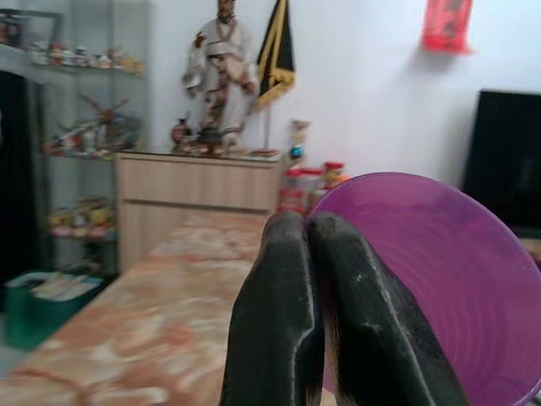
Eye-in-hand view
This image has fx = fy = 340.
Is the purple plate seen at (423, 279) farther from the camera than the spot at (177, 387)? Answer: no
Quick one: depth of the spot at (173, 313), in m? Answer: 0.511 m
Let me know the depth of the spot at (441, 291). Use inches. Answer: 4.7 in
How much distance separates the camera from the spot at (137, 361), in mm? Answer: 402 mm
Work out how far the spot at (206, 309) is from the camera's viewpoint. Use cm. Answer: 52.8 cm
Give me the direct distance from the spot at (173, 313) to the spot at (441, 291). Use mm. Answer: 463 mm
